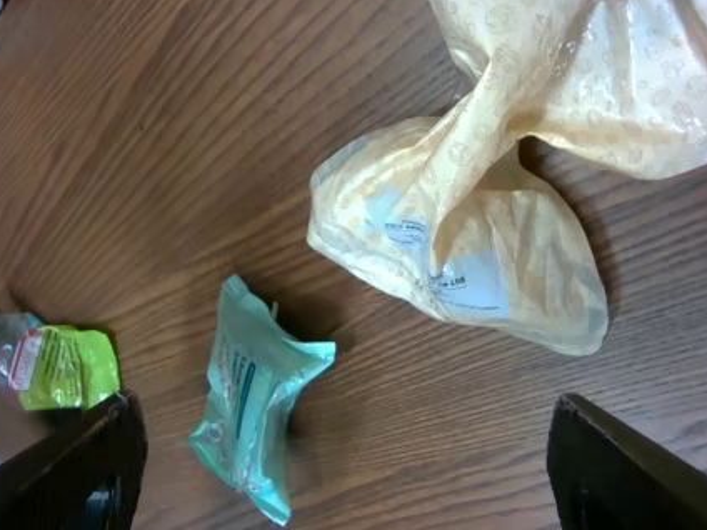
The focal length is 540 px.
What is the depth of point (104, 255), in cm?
39.2
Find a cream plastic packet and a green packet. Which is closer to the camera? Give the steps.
Cream plastic packet: pixel (639, 47), depth ≈ 16.2 cm
Green packet: pixel (65, 369), depth ≈ 42.2 cm
Depths: 16.2 < 42.2
Answer: cream plastic packet
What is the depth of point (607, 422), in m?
0.08
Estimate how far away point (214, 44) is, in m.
0.29
